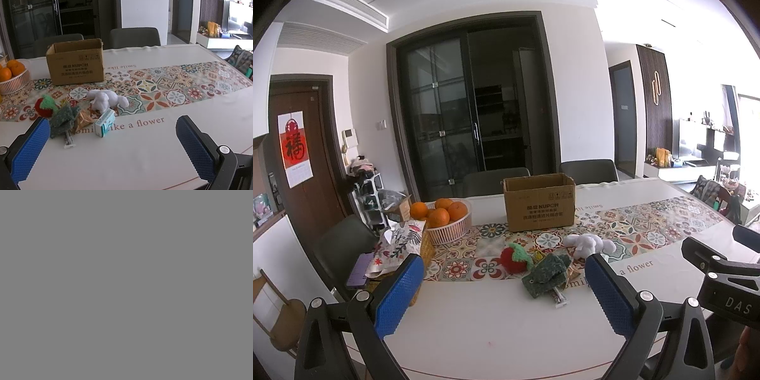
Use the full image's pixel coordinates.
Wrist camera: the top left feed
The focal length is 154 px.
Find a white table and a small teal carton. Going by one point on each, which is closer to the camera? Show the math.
White table: pixel (197, 113), depth ~ 45.4 cm
Small teal carton: pixel (104, 123), depth ~ 39.2 cm
Comparison: 39.2 < 45.4
Closer to the camera: small teal carton
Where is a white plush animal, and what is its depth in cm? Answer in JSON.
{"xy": [106, 99], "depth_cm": 47.3}
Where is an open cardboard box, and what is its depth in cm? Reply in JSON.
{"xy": [76, 62], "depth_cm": 59.6}
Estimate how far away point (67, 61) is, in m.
0.592
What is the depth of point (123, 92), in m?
0.586
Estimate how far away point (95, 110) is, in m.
0.505
